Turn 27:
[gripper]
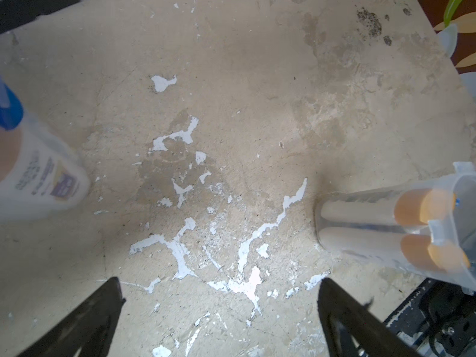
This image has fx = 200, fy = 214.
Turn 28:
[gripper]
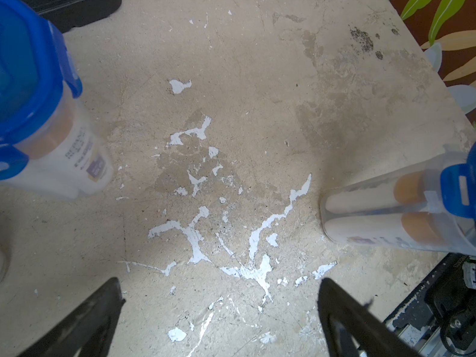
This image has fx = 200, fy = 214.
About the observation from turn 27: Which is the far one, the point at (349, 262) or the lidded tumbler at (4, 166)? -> the point at (349, 262)
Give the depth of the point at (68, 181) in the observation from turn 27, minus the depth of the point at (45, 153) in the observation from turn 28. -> 0.045 m
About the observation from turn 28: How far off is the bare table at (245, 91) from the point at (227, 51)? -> 0.067 m
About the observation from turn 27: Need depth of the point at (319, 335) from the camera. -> 0.252 m
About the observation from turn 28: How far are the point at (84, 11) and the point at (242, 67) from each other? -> 0.211 m
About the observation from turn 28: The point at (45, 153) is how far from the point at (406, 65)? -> 0.602 m
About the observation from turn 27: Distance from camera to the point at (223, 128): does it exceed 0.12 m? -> yes
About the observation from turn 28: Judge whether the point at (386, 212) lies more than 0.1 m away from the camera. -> yes
